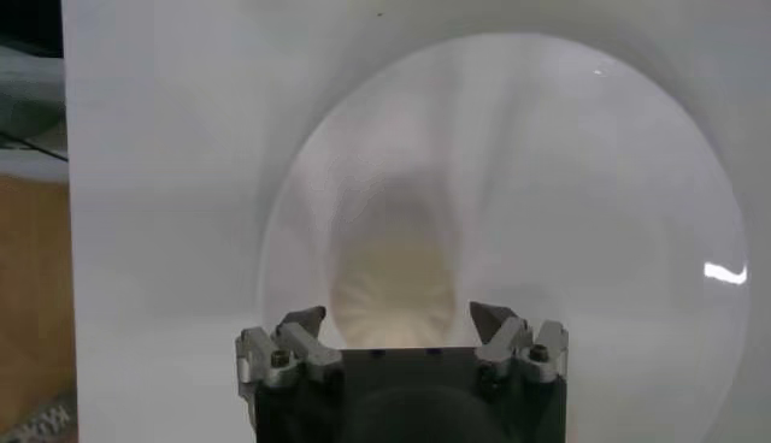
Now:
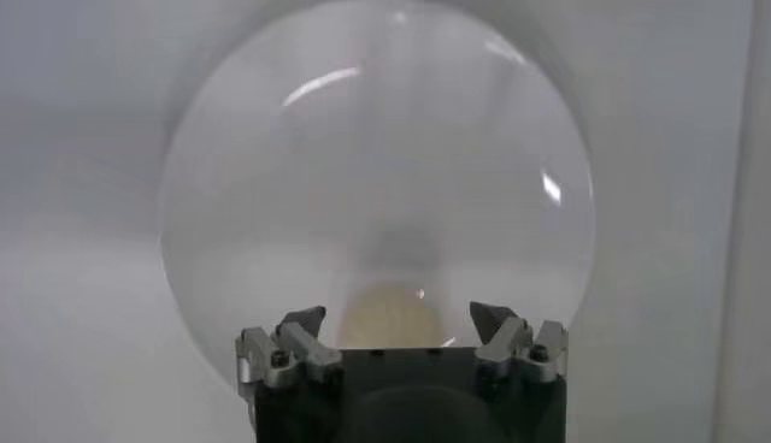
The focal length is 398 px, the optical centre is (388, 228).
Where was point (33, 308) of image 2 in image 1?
[124, 382]
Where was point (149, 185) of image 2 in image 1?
[243, 248]
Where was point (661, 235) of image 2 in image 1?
out of view
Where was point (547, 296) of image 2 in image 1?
[689, 362]
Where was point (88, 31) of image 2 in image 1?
[184, 90]
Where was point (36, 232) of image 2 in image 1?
[129, 301]
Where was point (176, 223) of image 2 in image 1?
[275, 290]
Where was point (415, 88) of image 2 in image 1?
[528, 131]
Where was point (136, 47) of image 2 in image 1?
[231, 102]
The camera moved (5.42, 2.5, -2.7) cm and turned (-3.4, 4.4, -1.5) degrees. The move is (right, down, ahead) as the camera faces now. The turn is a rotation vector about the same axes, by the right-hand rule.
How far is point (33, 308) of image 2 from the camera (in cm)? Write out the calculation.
In image 1: (124, 382)
Lens distortion: small
Without the rotation = (124, 382) rotated by (3.4, -4.4, 1.5) degrees = (80, 356)
Shift in y = 356 - 308 = 48 px
Pixels from centre = 356 - 228 = 128 px
Depth = (focal length * move down - pixels from centre * move ahead) / shift = (398 * 2.5 - 128 * (-2.7)) / 48 = (995 - (-345.6)) / 48 = 1340.6 / 48 = 27.9 cm
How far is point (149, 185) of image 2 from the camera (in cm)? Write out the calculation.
In image 1: (243, 248)
Lens distortion: small
Without the rotation = (243, 248) rotated by (3.4, -4.4, 1.5) degrees = (207, 220)
Shift in x = 207 - 149 = 58 px
Pixels from centre = 207 - 388 = -181 px
Depth = (focal length * move right - pixels from centre * move ahead) / shift = (398 * 5.42 - (-181) * (-2.7)) / 58 = (2157.16 - 488.7) / 58 = 1668.46 / 58 = 28.8 cm
